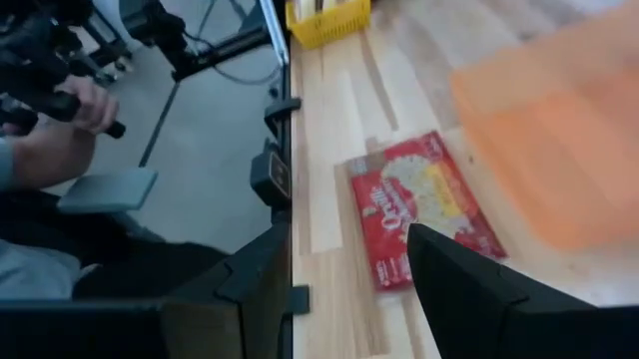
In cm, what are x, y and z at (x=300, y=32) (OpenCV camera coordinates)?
(-3.4, -26.6, 57.1)

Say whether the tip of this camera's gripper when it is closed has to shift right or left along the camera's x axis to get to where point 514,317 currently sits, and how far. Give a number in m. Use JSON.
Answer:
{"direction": "right", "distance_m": 0.023}

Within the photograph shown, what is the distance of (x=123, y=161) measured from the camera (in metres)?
2.463

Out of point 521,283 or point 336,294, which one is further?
point 336,294

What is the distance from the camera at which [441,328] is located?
82 millimetres

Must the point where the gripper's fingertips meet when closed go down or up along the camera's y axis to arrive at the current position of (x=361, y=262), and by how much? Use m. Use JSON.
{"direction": "down", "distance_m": 0.057}

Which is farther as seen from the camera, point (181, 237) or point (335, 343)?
point (181, 237)

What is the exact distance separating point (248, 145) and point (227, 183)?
0.990ft

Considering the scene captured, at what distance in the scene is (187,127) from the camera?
7.992 ft

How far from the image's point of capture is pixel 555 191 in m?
0.276

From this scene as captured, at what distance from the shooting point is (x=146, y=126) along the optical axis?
8.845 ft

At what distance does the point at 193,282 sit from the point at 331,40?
1.958 feet

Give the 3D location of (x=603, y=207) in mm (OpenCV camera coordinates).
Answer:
(227, 21, 255)

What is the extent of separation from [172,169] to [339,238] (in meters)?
2.090

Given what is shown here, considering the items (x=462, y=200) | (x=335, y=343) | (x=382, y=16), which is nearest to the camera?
(x=335, y=343)

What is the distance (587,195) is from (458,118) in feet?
0.487

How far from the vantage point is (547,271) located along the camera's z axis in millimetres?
241

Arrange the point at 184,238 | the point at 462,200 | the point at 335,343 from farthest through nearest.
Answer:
1. the point at 184,238
2. the point at 462,200
3. the point at 335,343

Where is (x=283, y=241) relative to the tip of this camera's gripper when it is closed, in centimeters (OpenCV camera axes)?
(-2.1, -0.2, -1.9)

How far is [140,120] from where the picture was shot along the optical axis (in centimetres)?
282.2

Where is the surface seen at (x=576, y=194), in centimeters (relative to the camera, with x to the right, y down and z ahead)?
(21.6, 1.1, 26.8)

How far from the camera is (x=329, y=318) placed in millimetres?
277

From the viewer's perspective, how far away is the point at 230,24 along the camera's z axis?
10.395 ft

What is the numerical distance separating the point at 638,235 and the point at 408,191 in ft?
0.556

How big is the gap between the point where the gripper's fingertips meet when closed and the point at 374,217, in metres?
0.204

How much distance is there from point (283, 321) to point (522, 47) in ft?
1.122
